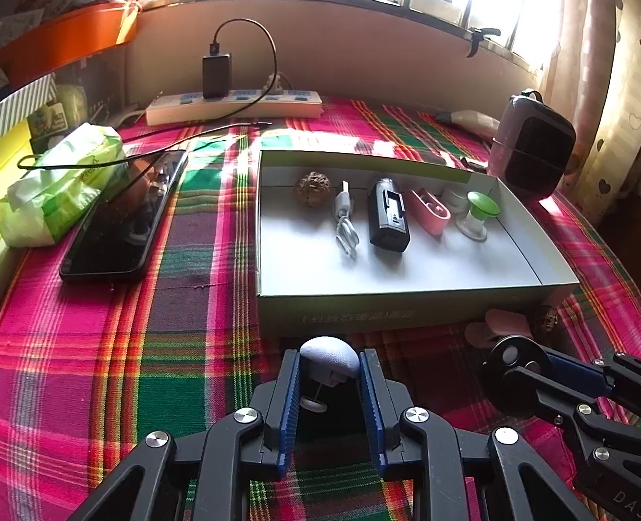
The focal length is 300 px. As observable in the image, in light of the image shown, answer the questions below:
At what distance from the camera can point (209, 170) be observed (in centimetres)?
26.0

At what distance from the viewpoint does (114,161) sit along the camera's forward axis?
8.38 inches

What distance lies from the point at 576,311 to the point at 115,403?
0.358m

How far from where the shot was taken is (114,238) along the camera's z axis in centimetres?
17.7

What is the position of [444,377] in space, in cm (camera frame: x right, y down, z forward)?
(7.0, 6.5, 14.7)

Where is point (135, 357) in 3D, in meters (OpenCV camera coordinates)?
(-0.100, 0.050, 0.131)

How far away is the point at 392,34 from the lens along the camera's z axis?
44.4cm

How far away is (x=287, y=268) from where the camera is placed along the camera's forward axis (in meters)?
0.185

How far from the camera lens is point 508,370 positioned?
120 mm

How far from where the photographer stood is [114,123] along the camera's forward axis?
0.362 meters

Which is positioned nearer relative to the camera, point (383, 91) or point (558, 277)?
point (558, 277)

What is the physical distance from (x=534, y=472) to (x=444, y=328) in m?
0.129

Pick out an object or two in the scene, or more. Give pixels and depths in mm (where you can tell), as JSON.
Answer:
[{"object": "open box", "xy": [402, 292], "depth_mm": 136}, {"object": "tissue pack", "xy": [61, 181]}, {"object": "charger", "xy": [216, 76], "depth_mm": 341}, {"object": "white mushroom-shaped holder", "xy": [330, 363], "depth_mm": 107}, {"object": "phone", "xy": [123, 225], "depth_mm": 187}]

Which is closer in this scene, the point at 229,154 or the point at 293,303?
the point at 293,303

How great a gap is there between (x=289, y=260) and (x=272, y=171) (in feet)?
0.293

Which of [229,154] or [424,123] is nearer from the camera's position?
[229,154]

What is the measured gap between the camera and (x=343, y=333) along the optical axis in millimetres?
156

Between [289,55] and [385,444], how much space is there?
1.931 ft
